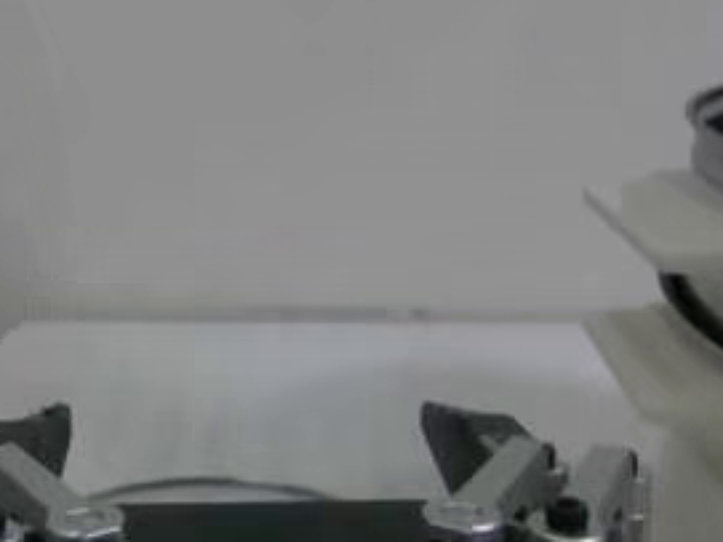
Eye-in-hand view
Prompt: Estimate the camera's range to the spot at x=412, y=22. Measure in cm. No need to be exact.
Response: The camera is 64 cm from the spot at x=412, y=22.

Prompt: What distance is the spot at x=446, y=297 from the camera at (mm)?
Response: Around 710 mm.

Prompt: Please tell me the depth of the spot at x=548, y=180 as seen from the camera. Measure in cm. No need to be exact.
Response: I'd estimate 68 cm.

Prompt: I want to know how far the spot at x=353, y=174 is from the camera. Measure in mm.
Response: Around 673 mm.

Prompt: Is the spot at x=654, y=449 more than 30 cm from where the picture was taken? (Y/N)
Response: Y

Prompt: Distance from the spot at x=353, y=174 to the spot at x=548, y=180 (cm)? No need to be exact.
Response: It's about 14 cm.

